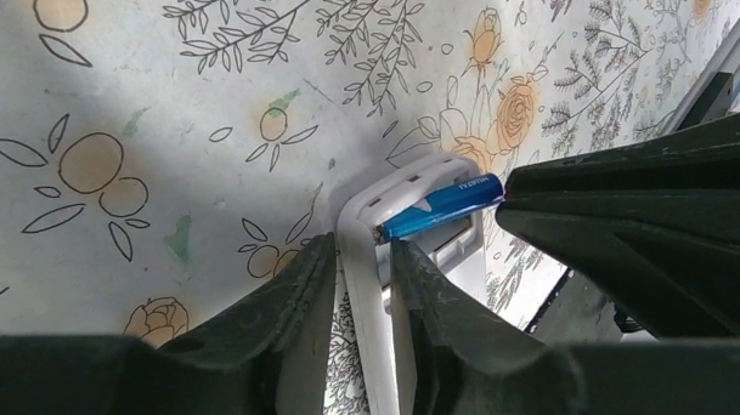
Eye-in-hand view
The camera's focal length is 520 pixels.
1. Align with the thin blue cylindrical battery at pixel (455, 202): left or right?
Right
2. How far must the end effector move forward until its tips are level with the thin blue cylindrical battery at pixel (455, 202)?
~0.017 m
